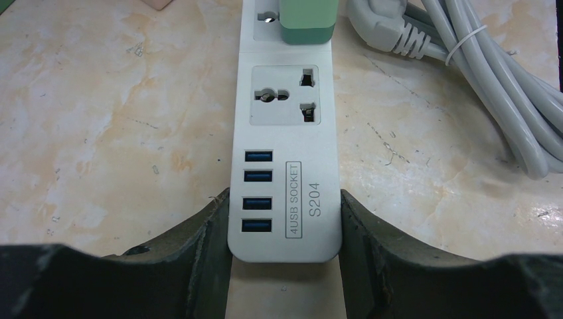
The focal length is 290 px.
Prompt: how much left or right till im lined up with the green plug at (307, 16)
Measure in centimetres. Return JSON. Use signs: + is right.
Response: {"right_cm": 1.0}

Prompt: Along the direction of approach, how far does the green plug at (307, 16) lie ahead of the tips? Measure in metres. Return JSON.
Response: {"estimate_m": 0.057}

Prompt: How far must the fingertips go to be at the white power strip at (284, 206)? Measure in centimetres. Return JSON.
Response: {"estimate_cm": 2.6}

